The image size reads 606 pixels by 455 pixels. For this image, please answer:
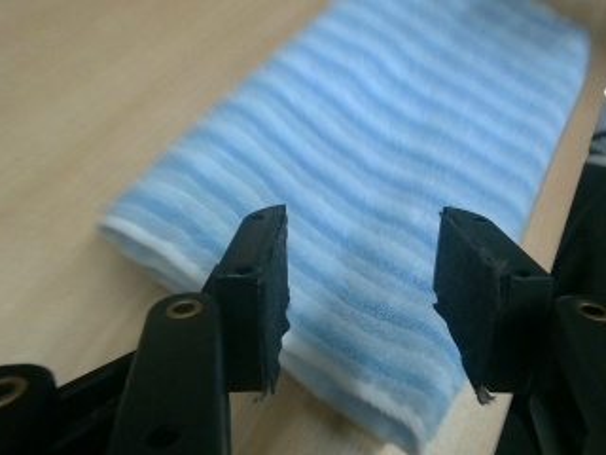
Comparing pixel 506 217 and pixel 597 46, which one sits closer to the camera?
pixel 506 217

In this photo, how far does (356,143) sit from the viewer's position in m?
0.21

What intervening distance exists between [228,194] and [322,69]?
93mm

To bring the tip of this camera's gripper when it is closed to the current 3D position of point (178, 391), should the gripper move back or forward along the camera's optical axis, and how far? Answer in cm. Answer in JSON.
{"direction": "back", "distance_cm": 5.8}

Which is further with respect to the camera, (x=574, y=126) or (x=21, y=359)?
(x=574, y=126)

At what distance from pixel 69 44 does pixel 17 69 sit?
0.087 feet

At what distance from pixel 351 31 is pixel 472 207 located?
12.4 cm

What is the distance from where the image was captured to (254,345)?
76 millimetres

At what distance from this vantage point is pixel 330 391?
0.15 meters

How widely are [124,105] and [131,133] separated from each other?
0.02m

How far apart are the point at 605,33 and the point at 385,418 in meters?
0.33

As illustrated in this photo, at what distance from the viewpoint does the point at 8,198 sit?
0.17 m

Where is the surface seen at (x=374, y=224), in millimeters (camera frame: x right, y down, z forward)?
(32, -1, 184)

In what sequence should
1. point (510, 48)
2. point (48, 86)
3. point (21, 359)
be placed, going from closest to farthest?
point (21, 359) → point (48, 86) → point (510, 48)

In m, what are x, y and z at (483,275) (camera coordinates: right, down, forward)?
(0.036, 0.010, 0.079)

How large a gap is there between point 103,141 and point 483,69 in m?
0.22

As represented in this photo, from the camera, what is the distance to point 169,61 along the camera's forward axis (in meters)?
0.22

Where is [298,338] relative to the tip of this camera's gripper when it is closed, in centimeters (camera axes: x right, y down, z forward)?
(-1.8, 3.4, 4.0)

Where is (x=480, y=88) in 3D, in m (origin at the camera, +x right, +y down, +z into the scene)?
(0.108, -0.084, 0.243)

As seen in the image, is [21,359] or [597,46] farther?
[597,46]

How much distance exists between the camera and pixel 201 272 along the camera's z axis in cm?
15.9

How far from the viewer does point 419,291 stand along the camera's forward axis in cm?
16.8

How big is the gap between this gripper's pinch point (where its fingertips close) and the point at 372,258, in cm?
6.3

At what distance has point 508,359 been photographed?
0.247 ft

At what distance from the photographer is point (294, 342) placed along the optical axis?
0.497 ft

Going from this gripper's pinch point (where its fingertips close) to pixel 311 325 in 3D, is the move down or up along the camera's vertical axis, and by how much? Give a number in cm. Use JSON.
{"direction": "down", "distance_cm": 3.0}

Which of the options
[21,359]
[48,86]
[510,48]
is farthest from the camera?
[510,48]
